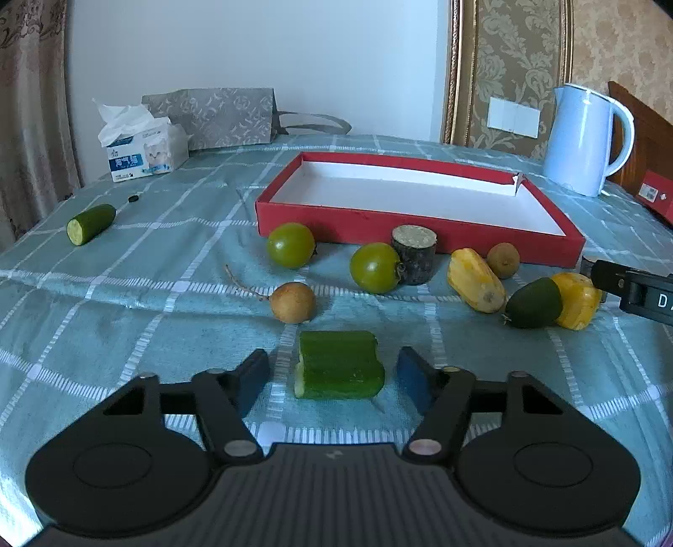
Q1. What is the depth value of the point at <526, 86> in inches?
A1. 25.1 in, roughly.

Q2. Which of these is closer to the viewer: the point at <594, 211> or the point at <304, 232>?
A2. The point at <304, 232>, by the look of it.

Q3. Compare the depth of the point at <396, 277> and the point at <245, 126>. Which is farther?
A3. The point at <245, 126> is the more distant one.

Q4. Of the two, the point at <114, 349> and the point at <451, 164>, which one is farther back?
A4. The point at <451, 164> lies farther out.

Q5. If you measured straight from the point at <594, 211> to the point at <396, 277> with a ruler, what would you get in inches?
A5. Roughly 19.3 in.

Q6. In three-dimensional space, how far apart are the point at <245, 126> and the point at <304, 232> in inches?
A6. Roughly 17.5 in in a straight line.

Q7. Give the 3D distance separating the point at <114, 349> and the point at <526, 86>. Report lengths in inches.
A7. Close to 40.1 in.

